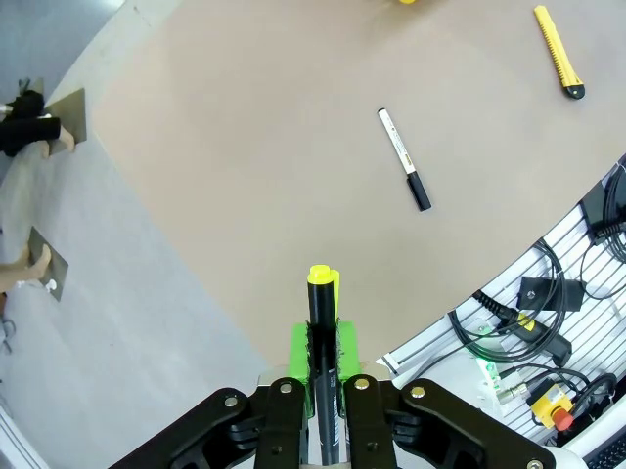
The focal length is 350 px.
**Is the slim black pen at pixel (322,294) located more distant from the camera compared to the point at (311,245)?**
No.

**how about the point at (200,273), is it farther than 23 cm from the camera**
Yes.

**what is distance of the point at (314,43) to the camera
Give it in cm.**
Its depth is about 41.7 cm.

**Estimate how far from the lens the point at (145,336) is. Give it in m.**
I'd say 1.590 m.

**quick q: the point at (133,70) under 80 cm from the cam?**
Yes.

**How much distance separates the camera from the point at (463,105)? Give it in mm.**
402 mm or so.

